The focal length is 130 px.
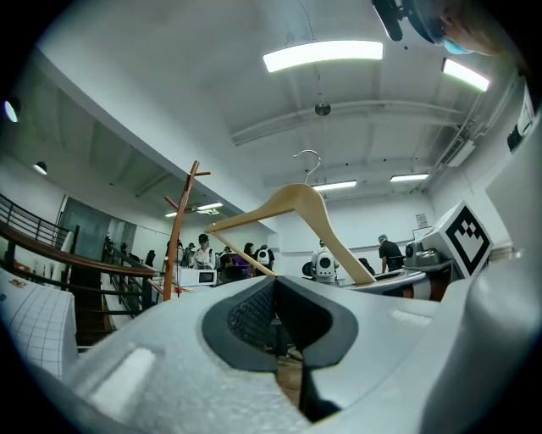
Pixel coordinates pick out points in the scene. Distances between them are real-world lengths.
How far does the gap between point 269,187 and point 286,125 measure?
179.1 cm

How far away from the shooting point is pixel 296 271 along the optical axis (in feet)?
11.990

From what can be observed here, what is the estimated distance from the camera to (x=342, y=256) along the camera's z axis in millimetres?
145

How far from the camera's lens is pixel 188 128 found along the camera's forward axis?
1349mm

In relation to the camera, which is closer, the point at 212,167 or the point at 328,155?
the point at 212,167

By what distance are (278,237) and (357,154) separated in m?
3.197

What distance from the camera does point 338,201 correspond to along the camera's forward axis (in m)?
3.731

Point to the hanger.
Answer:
[296,204]

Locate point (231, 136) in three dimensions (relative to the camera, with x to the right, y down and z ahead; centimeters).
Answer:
(-77.1, -153.1, 219.4)

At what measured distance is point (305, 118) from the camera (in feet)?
6.229

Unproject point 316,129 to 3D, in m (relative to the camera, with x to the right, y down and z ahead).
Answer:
(0.852, -1.628, 2.093)

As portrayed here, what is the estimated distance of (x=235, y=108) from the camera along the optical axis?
70.33 inches

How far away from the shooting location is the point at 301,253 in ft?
12.293

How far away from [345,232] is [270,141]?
3.188 m

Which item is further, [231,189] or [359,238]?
[359,238]

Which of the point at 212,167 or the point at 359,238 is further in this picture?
the point at 359,238

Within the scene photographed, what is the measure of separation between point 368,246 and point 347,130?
10.140 ft

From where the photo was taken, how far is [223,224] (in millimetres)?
273
